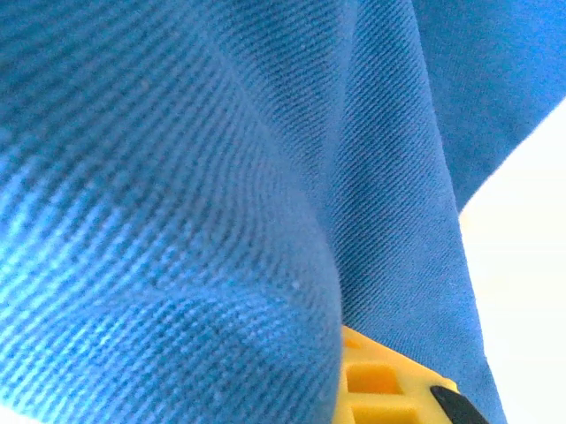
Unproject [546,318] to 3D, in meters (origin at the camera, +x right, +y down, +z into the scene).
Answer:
(0.139, 0.054, 0.182)

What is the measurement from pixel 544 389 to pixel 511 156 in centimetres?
13.9

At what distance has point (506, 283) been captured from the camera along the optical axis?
179mm

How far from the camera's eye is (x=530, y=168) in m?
0.159

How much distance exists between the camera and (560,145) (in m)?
0.154

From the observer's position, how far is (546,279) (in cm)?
17.5

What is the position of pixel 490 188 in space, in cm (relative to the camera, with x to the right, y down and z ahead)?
(9.9, -1.3, 16.5)

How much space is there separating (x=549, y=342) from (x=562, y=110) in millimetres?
122

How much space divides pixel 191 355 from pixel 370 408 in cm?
3.1

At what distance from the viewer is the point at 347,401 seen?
59 millimetres

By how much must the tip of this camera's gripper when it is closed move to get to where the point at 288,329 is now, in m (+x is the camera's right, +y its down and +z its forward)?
(0.000, -0.016, -0.036)

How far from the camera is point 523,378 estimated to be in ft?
0.643

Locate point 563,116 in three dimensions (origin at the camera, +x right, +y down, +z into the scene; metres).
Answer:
(0.123, -0.044, 0.150)

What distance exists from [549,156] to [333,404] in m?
0.160

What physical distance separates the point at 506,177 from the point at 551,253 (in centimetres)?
4.7

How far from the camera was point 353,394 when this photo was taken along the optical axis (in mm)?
62

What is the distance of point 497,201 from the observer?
0.166m

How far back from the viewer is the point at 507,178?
16.2 centimetres

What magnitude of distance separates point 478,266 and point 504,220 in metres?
0.027
